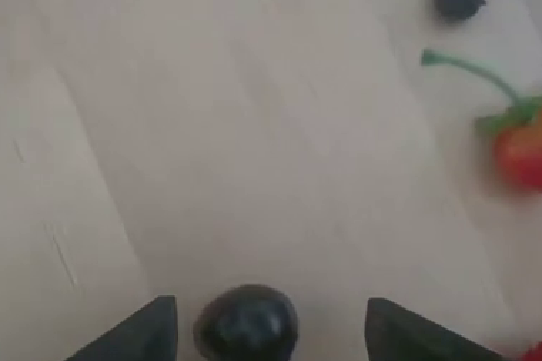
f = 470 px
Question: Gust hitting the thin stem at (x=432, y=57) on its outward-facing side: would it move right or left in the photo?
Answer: left

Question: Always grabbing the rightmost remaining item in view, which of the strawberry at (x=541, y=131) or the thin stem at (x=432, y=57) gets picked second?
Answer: the thin stem

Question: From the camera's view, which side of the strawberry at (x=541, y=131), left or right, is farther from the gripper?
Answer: right

